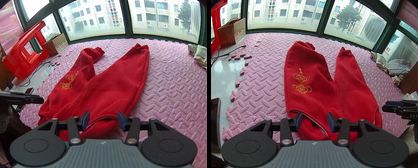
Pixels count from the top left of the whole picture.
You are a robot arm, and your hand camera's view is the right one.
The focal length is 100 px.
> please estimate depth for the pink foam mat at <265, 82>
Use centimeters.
26.6 centimeters.
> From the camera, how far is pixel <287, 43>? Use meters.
0.449 meters.
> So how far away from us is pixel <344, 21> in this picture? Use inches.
23.0 inches.
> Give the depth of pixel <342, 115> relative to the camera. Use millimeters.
237 millimeters.
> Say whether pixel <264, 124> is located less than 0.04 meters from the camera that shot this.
No.
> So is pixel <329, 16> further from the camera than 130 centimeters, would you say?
No.
